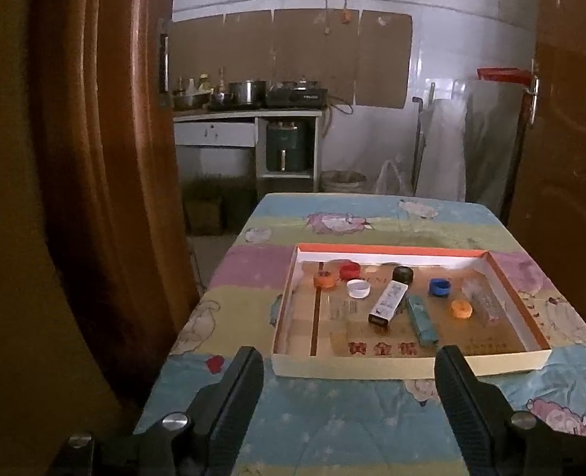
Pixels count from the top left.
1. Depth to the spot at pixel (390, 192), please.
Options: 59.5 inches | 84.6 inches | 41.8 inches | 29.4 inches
59.5 inches
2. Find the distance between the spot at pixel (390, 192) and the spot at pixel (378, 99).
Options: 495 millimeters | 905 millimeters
905 millimeters
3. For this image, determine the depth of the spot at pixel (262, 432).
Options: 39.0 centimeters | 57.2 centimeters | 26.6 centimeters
26.6 centimeters
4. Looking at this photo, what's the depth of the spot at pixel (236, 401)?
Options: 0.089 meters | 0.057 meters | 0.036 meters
0.089 meters
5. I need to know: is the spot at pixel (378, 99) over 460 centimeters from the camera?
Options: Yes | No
No
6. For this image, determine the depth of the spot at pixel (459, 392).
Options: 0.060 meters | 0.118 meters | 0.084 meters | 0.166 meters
0.084 meters
